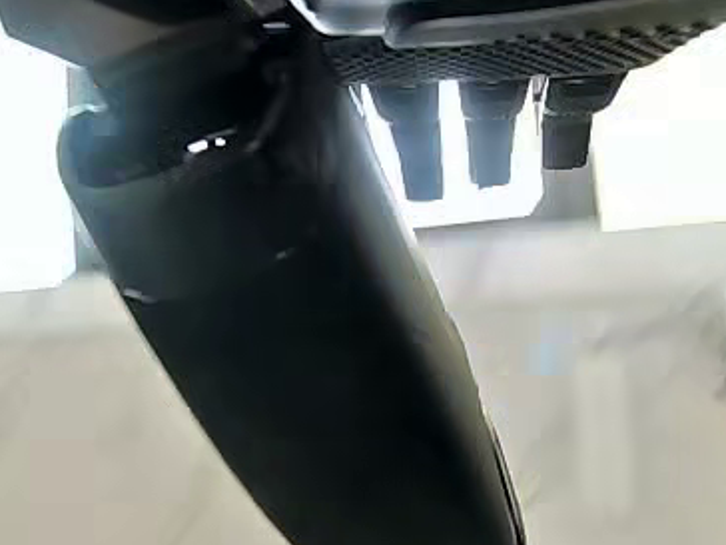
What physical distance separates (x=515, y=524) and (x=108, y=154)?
0.083 meters

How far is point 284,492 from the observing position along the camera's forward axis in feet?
0.276

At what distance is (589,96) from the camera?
0.371 feet

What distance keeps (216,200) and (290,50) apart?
1.7 centimetres

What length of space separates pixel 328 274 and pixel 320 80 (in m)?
0.021

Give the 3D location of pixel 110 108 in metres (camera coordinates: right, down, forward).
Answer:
(-0.026, -0.017, 0.065)

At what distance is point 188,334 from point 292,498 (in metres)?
0.029

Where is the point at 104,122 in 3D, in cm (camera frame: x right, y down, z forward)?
(-2.7, -1.6, 6.6)

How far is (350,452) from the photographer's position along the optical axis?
80mm

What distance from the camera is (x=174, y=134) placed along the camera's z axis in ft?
0.209

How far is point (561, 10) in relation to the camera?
0.062 meters

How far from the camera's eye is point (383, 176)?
0.075 metres

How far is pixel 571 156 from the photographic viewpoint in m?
0.139

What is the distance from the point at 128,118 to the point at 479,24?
3.9cm

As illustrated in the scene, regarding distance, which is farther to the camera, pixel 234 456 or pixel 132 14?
pixel 234 456

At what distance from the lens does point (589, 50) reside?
71mm

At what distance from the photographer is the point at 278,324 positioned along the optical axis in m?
0.071

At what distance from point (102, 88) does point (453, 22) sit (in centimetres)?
3.8

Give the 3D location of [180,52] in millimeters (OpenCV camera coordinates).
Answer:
(-18, -22, 61)
